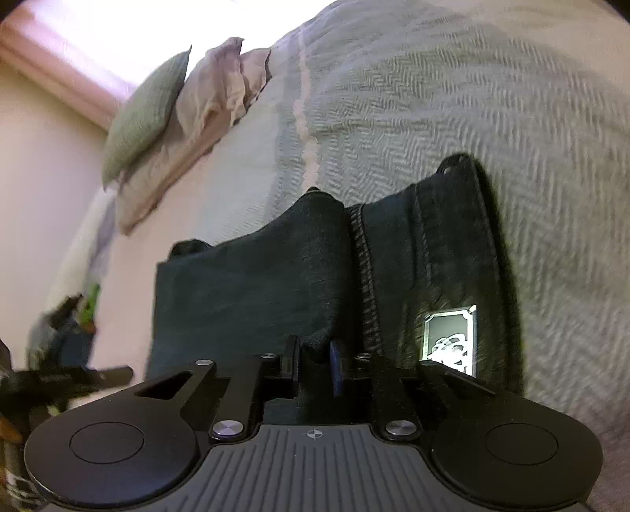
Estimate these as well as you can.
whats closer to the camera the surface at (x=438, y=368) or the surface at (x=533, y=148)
surface at (x=438, y=368)
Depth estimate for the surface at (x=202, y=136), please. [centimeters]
66.8
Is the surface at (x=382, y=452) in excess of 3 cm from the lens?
yes
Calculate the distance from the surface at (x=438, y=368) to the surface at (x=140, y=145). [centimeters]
93.1
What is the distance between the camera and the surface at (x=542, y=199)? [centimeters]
14.1
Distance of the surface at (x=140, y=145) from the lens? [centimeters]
70.9
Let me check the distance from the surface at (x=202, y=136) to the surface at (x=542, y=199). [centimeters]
75.1
